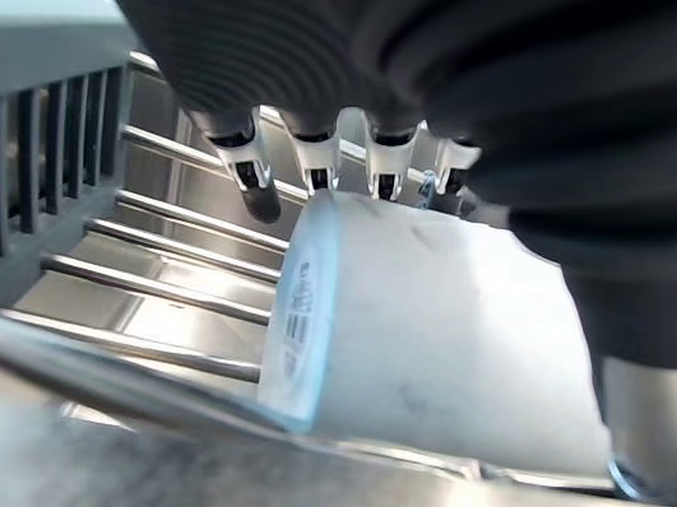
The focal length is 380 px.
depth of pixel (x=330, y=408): 8.9 cm.
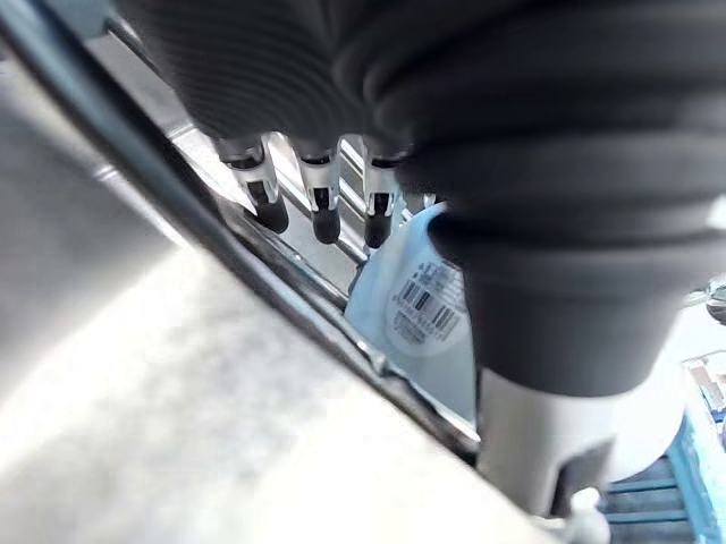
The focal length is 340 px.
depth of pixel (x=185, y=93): 7.7 cm.
